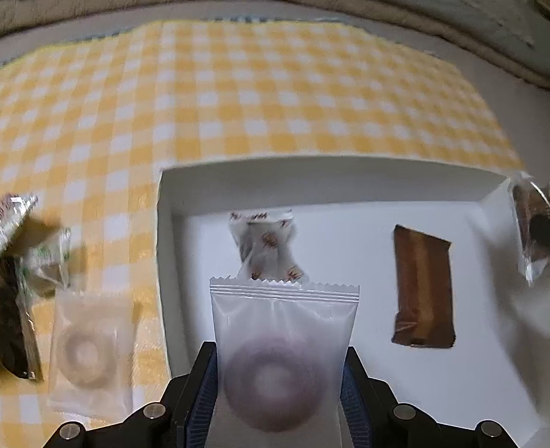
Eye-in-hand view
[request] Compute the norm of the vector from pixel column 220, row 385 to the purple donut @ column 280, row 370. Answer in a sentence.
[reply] Measured point to point, pixel column 220, row 385 and the purple donut @ column 280, row 370 are 2.3 centimetres apart.
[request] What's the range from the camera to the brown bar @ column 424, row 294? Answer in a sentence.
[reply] Measured from the camera, the brown bar @ column 424, row 294 is 17.7 centimetres away.
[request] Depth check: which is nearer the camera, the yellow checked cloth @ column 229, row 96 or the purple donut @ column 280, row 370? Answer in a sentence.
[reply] Depth-wise, of the yellow checked cloth @ column 229, row 96 and the purple donut @ column 280, row 370, the nearer is the purple donut.
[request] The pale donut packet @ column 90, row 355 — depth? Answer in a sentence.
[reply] The pale donut packet @ column 90, row 355 sits 13.1 centimetres from the camera.
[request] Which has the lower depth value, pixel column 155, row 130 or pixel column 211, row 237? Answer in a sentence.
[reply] Of pixel column 155, row 130 and pixel column 211, row 237, the one in front from the camera's view is pixel column 211, row 237.
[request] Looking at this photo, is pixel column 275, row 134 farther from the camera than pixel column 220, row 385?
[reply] yes
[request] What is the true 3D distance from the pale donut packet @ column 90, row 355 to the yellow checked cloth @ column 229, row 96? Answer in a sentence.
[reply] Going straight from the pale donut packet @ column 90, row 355 to the yellow checked cloth @ column 229, row 96 covers 21.7 centimetres.
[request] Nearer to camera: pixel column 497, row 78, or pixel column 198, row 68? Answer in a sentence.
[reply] From the camera's viewpoint, the closer of pixel column 497, row 78 and pixel column 198, row 68 is pixel column 198, row 68.
